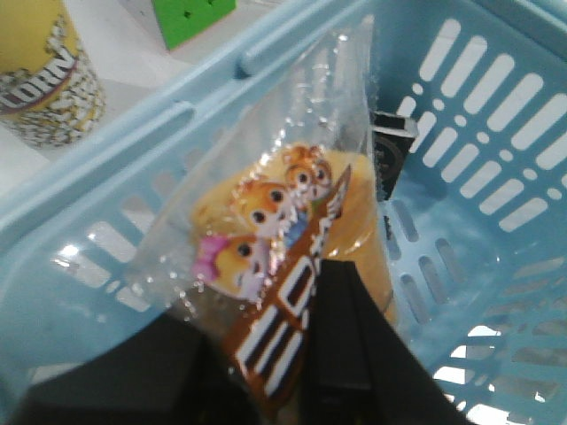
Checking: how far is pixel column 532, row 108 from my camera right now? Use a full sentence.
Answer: Pixel column 532, row 108 lies at roughly 10.0 in from the camera.
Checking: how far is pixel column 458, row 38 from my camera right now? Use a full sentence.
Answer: Pixel column 458, row 38 lies at roughly 10.3 in from the camera.
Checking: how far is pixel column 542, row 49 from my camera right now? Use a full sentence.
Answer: Pixel column 542, row 49 lies at roughly 9.0 in from the camera.
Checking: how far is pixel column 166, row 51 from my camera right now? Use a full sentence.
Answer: Pixel column 166, row 51 lies at roughly 17.3 in from the camera.
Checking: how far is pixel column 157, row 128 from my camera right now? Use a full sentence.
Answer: Pixel column 157, row 128 lies at roughly 7.6 in from the camera.
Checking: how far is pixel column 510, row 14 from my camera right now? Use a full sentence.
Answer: Pixel column 510, row 14 lies at roughly 9.0 in from the camera.
